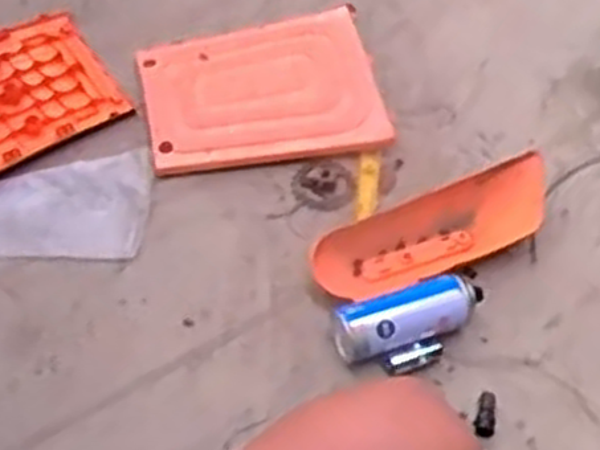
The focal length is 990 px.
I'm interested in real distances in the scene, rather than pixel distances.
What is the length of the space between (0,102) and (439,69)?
661mm

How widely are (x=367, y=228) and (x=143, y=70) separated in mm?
411

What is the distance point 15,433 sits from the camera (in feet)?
3.68

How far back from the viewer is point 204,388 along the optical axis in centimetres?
117.3

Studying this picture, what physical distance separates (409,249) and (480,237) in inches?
3.73

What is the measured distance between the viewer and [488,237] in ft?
4.32

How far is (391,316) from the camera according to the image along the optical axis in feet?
3.90

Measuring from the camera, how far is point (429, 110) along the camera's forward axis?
4.885ft

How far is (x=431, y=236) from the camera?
1.33m

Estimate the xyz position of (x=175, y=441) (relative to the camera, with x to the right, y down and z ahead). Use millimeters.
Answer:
(-140, 243, 1119)

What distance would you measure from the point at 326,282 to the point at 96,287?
0.29 metres

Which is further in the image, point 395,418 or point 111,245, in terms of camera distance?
point 111,245

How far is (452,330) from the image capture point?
47.91 inches

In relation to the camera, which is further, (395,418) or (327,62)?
(327,62)

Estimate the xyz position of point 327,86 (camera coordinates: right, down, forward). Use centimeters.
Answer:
(4.1, -20.5, 145.8)

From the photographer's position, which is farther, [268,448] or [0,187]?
[0,187]

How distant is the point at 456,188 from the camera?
134.4 centimetres

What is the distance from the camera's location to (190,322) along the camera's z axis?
1.23 meters

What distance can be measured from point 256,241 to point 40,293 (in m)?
0.28

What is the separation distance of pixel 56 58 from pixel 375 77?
47.6cm

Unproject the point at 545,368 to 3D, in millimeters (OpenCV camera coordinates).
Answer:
(303, 178, 1236)

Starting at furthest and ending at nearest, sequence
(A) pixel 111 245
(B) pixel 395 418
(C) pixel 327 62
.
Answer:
(C) pixel 327 62, (A) pixel 111 245, (B) pixel 395 418

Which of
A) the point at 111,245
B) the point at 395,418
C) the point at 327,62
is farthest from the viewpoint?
the point at 327,62
